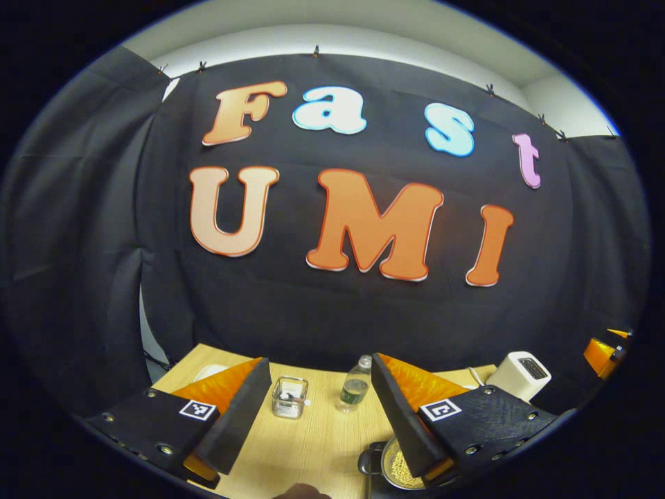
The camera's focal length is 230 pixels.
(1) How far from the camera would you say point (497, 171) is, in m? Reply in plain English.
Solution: The z-distance from the camera to point (497, 171) is 0.455 meters.
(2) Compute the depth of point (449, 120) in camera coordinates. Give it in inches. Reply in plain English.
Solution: In this image, the depth of point (449, 120) is roughly 15.9 inches.
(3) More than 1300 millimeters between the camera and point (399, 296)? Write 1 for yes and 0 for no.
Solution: 0
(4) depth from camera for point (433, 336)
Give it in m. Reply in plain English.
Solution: Along the camera's viewing axis, point (433, 336) is 0.608 meters out.
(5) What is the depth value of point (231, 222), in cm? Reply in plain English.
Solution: Along the camera's viewing axis, point (231, 222) is 52.7 centimeters out.
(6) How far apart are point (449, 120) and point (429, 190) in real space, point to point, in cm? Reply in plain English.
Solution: The straight-line distance between point (449, 120) and point (429, 190) is 22.6 centimeters.
